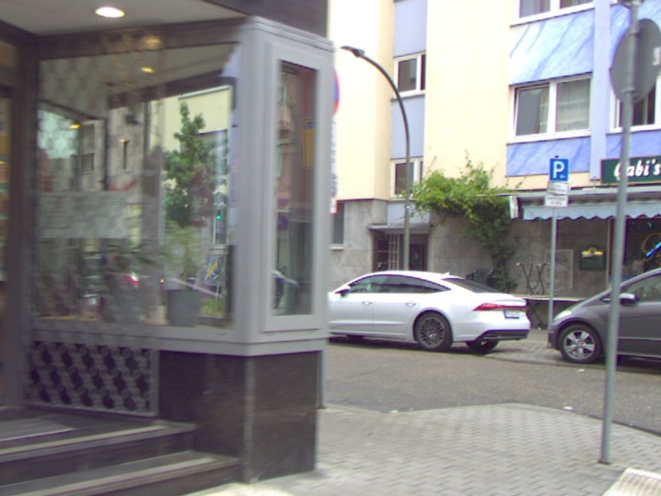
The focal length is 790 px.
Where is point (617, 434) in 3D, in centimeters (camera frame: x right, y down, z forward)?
(303, 196, 945)

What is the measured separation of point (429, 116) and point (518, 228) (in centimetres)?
361

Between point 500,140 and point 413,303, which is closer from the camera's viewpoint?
point 413,303

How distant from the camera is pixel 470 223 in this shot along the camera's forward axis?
21.5 meters

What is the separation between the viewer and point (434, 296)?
14878 mm

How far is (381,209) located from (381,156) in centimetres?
144

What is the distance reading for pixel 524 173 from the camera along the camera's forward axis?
800 inches

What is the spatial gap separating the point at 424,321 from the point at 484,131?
7.63m

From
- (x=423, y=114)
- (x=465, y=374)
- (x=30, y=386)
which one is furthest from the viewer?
(x=423, y=114)

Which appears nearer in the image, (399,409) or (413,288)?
(399,409)

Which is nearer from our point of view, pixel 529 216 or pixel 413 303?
pixel 413 303

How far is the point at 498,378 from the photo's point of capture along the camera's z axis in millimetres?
11115

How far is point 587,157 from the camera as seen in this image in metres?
19.5

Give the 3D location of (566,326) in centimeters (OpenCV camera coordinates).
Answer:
(365, 122, 1375)

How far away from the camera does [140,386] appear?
4.95m

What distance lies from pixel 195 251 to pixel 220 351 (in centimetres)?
120

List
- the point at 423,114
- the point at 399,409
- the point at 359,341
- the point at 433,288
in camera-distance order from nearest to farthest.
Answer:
the point at 399,409 < the point at 433,288 < the point at 359,341 < the point at 423,114

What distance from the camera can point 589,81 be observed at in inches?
791

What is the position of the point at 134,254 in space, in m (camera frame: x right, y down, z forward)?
(-1.39, 0.04, 5.49)

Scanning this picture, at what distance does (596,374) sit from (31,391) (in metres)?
8.93

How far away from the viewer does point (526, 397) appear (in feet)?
32.4

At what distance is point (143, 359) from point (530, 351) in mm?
10893

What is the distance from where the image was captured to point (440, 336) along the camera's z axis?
14691mm
